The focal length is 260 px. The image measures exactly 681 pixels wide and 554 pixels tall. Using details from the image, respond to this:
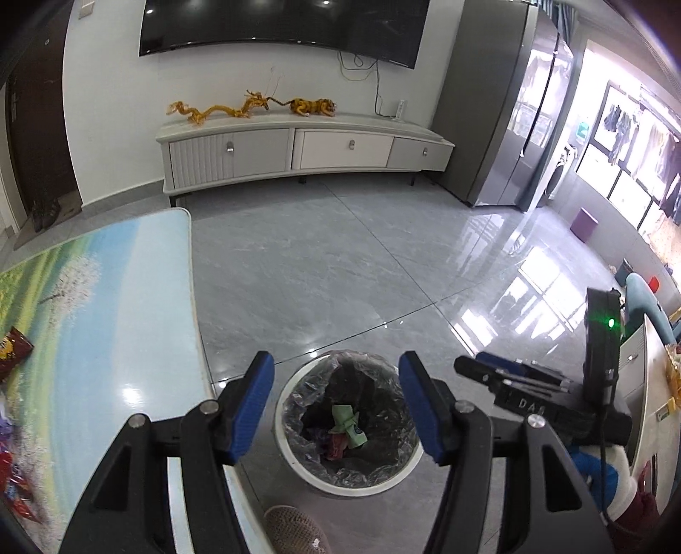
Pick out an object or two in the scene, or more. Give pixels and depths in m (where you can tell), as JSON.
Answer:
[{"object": "crinkled clear plastic bag", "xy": [306, 454]}, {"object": "long white low cabinet", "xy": [298, 149], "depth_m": 1.154}, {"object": "red wrapper", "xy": [334, 448], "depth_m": 0.480}, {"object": "crumpled green wrapper", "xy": [349, 428], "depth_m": 0.487}]

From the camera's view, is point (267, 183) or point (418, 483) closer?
point (418, 483)

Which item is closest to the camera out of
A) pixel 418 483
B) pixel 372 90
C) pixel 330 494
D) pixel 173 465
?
pixel 173 465

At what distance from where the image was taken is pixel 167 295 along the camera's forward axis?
0.764 feet

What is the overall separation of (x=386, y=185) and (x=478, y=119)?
0.845 m

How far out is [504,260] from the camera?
1297 mm

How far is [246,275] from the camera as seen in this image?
0.891 metres

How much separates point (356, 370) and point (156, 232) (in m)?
0.378

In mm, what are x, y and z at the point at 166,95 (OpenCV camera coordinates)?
(-834, -938, 807)

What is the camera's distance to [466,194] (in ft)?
5.411

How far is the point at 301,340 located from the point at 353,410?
296 mm

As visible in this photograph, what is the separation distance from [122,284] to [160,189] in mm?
1303

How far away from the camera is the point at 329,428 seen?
525 mm

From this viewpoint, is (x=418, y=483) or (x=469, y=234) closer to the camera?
(x=418, y=483)

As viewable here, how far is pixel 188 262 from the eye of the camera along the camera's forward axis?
0.882 ft

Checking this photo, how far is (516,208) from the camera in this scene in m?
2.048

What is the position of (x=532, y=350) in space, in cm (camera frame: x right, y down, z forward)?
(84.0, 26.9, 86.9)

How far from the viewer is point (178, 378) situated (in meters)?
0.182
